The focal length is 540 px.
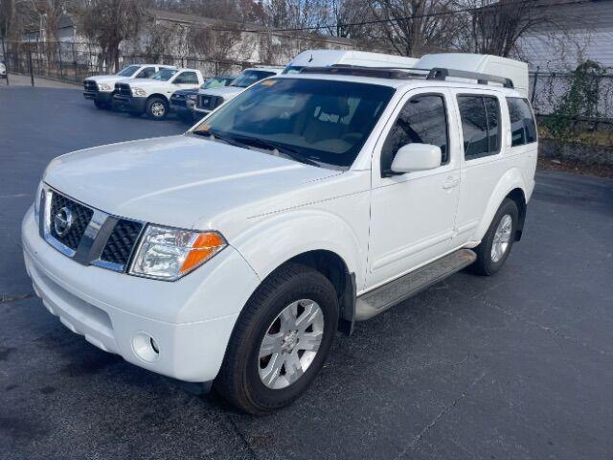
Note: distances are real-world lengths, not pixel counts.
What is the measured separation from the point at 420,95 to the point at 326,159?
1.03 meters

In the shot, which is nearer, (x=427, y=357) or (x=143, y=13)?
(x=427, y=357)

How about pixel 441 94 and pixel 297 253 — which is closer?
pixel 297 253

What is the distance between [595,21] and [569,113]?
378 inches

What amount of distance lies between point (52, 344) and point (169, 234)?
1.63m

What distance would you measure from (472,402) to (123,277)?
2.22m

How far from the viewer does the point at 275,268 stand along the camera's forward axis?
278 cm

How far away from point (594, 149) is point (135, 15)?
1136 inches

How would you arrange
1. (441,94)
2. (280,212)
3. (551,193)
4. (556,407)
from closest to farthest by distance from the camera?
1. (280,212)
2. (556,407)
3. (441,94)
4. (551,193)

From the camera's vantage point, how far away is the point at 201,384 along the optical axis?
2637mm

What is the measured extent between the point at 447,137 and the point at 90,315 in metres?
2.91

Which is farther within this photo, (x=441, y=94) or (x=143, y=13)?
(x=143, y=13)

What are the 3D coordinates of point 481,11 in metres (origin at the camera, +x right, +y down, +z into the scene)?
(5.87, -7.35, 17.98)

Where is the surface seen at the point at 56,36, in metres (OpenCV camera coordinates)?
(-22.30, -17.18, 47.66)

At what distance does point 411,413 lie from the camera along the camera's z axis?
316 cm

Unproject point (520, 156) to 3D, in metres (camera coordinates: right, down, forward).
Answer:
(2.17, -0.74, 5.42)

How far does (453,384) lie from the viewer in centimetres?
350

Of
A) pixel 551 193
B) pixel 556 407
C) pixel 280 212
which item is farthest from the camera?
pixel 551 193

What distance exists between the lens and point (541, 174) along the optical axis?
479 inches

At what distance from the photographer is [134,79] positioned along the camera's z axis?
19.2m

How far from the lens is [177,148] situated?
3.72 m

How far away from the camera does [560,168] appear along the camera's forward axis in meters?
13.0

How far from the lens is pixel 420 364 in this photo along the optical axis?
12.2 ft
